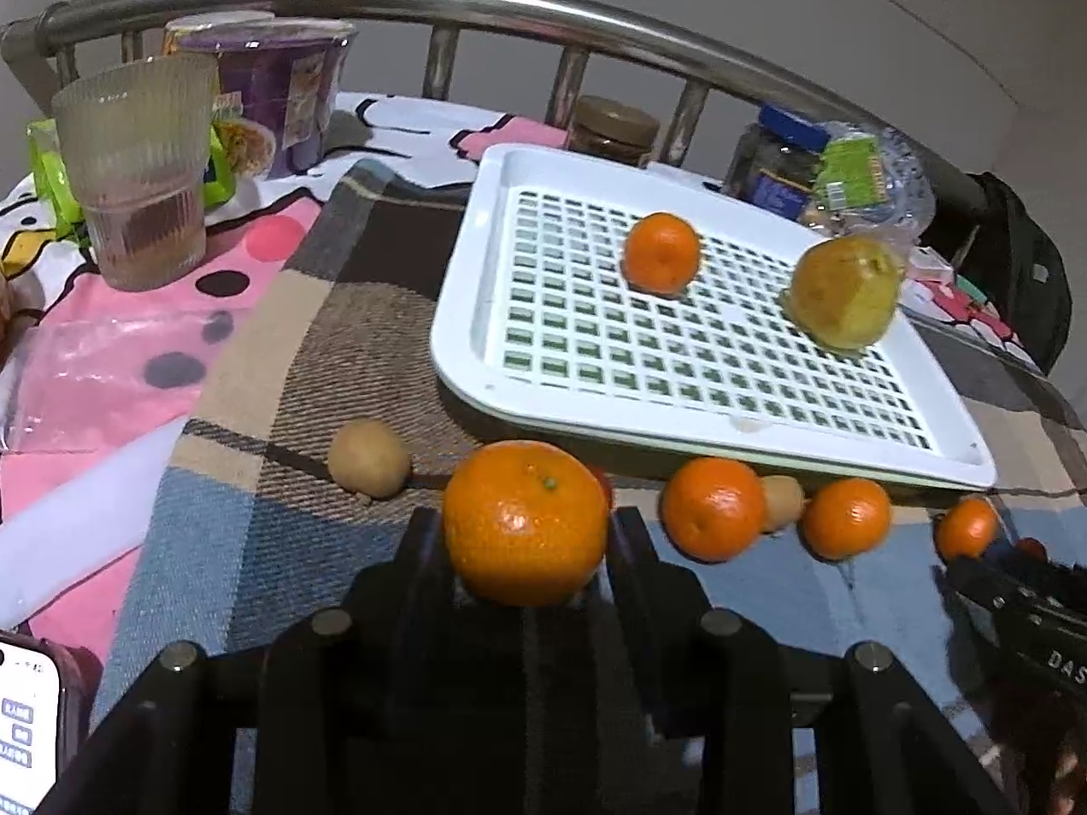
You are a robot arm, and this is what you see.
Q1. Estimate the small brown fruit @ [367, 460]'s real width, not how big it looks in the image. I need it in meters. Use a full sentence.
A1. A grasp on the small brown fruit @ [367, 460] requires a jaw opening of about 0.027m.

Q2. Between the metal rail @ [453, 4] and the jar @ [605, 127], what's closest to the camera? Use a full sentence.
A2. Between the jar @ [605, 127] and the metal rail @ [453, 4], the nearer to the camera turns out to be the jar.

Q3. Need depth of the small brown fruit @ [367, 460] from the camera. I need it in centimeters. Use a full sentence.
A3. The z-distance from the camera to the small brown fruit @ [367, 460] is 16.0cm.

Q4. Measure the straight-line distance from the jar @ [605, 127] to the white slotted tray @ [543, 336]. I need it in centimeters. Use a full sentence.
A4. The jar @ [605, 127] and the white slotted tray @ [543, 336] sit about 23.0cm from each other.

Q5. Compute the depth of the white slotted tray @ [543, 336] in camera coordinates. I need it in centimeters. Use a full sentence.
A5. Seen from the camera, the white slotted tray @ [543, 336] lies at a depth of 23.4cm.

